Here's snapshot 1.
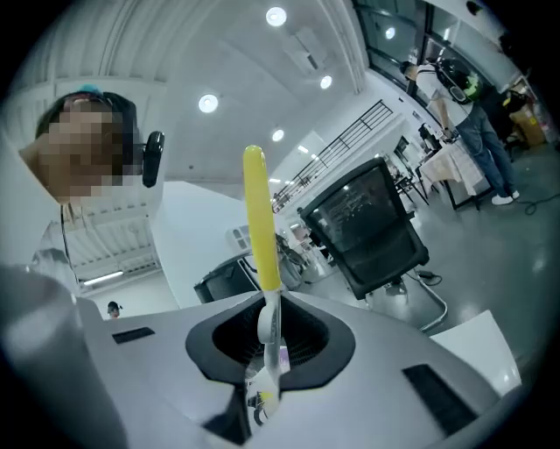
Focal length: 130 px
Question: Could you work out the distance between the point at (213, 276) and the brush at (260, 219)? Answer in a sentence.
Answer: The distance of the point at (213, 276) from the brush at (260, 219) is about 148 cm.

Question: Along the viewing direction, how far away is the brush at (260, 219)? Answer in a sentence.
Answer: The z-distance from the camera to the brush at (260, 219) is 8 cm.

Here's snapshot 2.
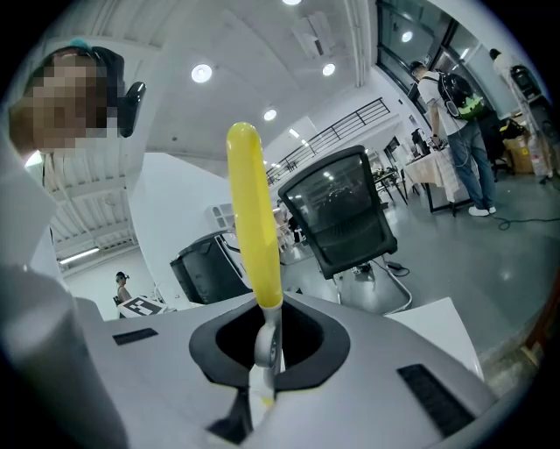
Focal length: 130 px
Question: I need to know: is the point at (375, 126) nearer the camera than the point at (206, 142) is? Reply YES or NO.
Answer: YES.

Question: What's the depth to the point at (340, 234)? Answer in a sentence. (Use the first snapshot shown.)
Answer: Measured from the camera, the point at (340, 234) is 65 cm away.

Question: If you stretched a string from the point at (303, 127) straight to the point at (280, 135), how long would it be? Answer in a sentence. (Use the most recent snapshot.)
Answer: The segment joining the point at (303, 127) and the point at (280, 135) has a length of 104 cm.

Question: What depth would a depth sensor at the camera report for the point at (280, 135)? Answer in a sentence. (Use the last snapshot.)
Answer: From the lens, the point at (280, 135) is about 520 cm away.

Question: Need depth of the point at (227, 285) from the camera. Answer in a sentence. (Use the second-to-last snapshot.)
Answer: The camera is separated from the point at (227, 285) by 123 cm.

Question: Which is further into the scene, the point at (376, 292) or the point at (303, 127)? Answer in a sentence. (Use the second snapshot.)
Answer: Between the point at (376, 292) and the point at (303, 127), the object deeper in the scene is the point at (303, 127).

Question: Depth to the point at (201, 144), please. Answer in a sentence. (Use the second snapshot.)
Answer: The z-distance from the camera to the point at (201, 144) is 444 cm.

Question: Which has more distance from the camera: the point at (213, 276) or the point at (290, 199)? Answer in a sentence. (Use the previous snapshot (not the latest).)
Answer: Seen from the camera, of the point at (290, 199) and the point at (213, 276) the further one is the point at (290, 199).

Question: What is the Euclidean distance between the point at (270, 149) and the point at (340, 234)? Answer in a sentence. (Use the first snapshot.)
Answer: distance from the point at (270, 149) to the point at (340, 234) is roughly 602 cm

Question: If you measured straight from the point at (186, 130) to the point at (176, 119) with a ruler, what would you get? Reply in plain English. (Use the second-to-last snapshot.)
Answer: Straight-line distance, the point at (186, 130) to the point at (176, 119): 47 cm.

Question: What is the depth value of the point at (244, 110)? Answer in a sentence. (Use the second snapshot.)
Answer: Measured from the camera, the point at (244, 110) is 394 cm away.

